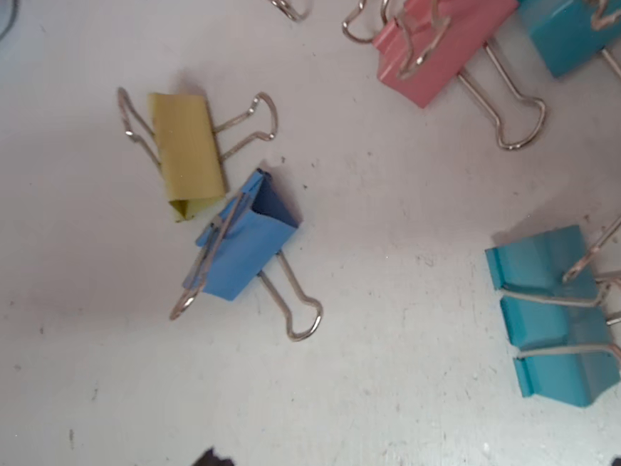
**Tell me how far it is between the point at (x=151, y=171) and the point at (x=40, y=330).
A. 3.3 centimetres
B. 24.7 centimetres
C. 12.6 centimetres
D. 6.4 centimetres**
C

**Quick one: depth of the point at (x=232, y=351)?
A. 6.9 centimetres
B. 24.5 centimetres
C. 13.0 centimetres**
B

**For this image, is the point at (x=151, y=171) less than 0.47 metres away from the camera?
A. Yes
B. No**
A

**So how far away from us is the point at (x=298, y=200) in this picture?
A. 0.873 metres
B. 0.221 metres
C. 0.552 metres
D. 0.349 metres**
B

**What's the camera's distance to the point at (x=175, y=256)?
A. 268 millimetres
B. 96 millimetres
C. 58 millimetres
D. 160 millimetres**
A

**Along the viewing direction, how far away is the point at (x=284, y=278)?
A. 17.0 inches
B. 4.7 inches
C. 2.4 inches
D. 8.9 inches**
D

